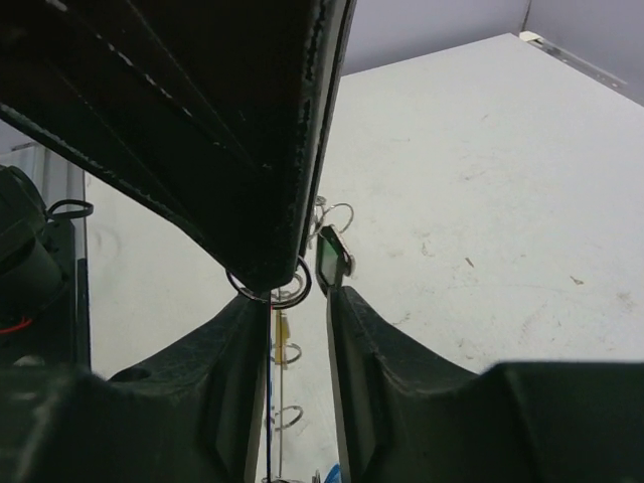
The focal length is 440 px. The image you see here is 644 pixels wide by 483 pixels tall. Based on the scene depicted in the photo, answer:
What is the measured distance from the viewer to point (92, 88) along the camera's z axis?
7.2 cm

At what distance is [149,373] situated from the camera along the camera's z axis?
0.072 m

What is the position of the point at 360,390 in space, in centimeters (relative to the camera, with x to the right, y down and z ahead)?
(0.6, 2.5, 7.2)

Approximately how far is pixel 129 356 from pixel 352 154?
1.101 feet

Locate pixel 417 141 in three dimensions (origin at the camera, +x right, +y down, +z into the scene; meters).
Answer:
(0.119, -0.125, 0.550)

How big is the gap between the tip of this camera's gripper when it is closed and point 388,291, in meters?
0.257

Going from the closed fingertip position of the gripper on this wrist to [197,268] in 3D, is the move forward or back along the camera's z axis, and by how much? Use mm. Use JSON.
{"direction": "forward", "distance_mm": 276}

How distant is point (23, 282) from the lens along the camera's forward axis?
35.7cm

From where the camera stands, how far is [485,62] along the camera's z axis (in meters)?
0.681

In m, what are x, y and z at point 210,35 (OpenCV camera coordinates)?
(-0.017, -0.032, 0.066)

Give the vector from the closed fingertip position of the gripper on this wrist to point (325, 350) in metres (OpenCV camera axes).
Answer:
(0.011, 0.071, 0.209)

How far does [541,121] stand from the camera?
0.566 metres

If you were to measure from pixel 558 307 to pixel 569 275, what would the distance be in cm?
4.0

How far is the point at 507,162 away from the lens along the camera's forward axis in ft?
1.680

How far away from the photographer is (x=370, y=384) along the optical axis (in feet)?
0.222

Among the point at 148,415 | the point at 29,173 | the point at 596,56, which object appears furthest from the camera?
the point at 596,56

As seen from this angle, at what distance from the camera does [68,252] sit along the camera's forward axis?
0.436m

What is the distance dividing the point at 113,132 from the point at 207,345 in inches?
1.79

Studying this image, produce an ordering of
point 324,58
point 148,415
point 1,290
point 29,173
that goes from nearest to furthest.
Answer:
point 148,415, point 324,58, point 1,290, point 29,173

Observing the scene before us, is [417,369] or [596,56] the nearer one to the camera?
[417,369]

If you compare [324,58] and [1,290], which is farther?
[1,290]

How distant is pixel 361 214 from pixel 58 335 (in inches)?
12.08

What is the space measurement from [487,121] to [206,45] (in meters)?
0.570

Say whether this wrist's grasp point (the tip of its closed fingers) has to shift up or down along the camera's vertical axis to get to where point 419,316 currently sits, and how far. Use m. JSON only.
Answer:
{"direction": "down", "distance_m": 0.046}

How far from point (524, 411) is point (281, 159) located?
5.9cm

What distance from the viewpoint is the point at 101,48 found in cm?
6.7

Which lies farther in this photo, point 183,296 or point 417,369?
point 183,296
